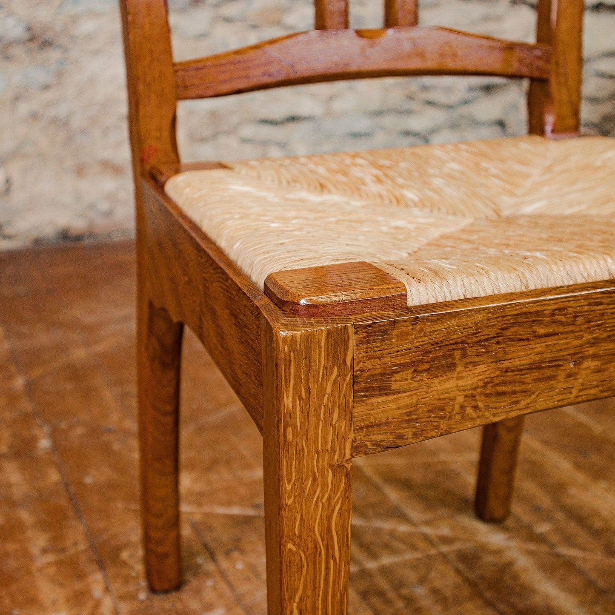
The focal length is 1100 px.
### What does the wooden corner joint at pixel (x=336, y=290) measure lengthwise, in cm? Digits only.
7.5

